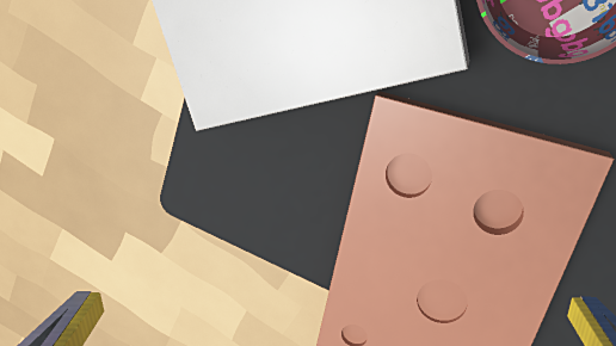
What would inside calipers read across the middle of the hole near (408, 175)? 31 millimetres.
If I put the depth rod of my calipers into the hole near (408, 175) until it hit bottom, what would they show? 8 millimetres.
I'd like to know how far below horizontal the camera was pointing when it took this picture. 65 deg.
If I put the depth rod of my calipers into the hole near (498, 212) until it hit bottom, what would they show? 11 millimetres.
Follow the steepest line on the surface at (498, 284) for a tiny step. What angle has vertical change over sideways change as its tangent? 0 deg.
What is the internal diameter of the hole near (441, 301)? 36 millimetres.
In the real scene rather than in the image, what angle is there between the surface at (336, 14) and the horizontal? 0 deg.
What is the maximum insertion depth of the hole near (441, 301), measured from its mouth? 4 millimetres.
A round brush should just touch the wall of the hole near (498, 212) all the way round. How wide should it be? 32 millimetres.
